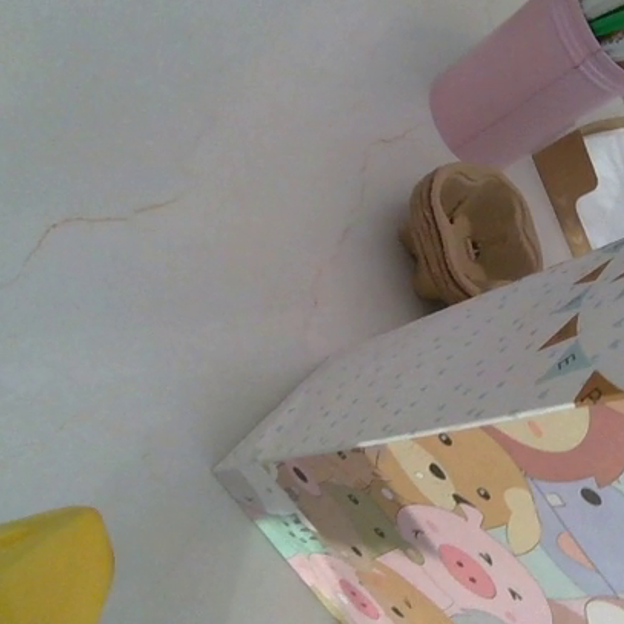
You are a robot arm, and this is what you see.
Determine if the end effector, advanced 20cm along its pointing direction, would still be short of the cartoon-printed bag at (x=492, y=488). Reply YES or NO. NO
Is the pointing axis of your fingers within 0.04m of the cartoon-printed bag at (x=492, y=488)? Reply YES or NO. NO
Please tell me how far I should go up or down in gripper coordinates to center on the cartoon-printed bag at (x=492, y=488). down by 6.0cm
